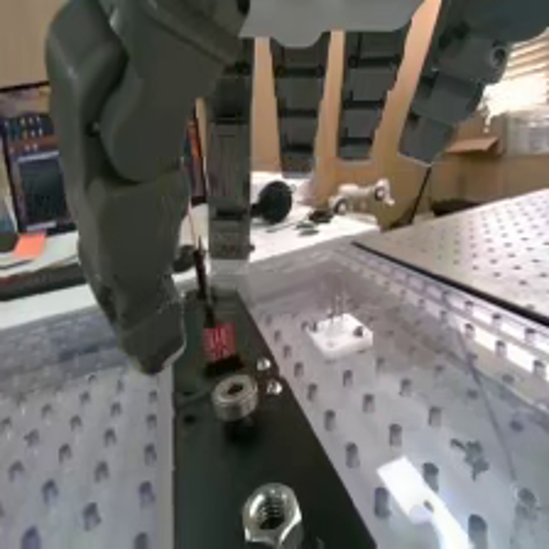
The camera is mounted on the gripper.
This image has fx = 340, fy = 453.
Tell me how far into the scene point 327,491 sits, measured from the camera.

13.6 cm

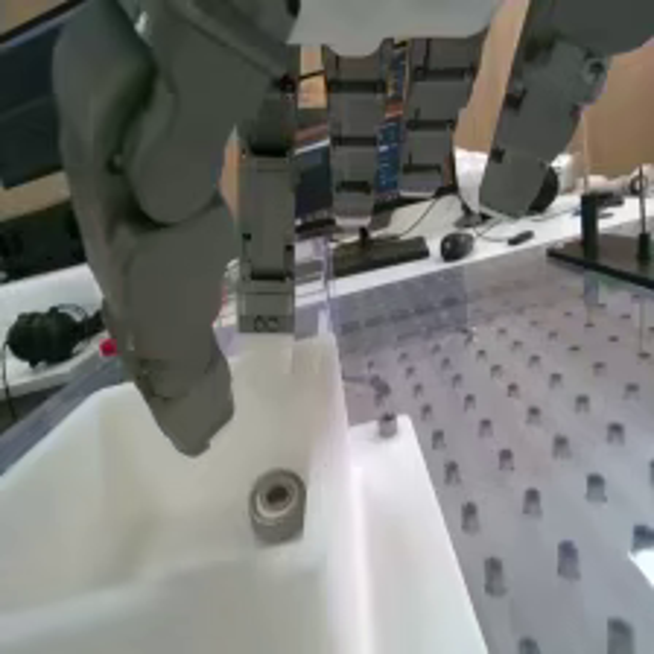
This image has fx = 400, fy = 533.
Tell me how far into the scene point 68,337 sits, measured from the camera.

86.7 cm

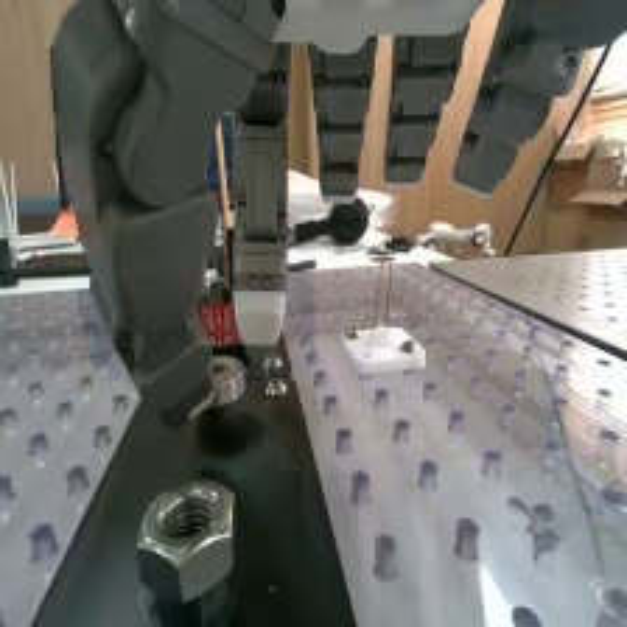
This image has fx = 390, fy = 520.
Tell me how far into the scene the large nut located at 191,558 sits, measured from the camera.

7.3 cm

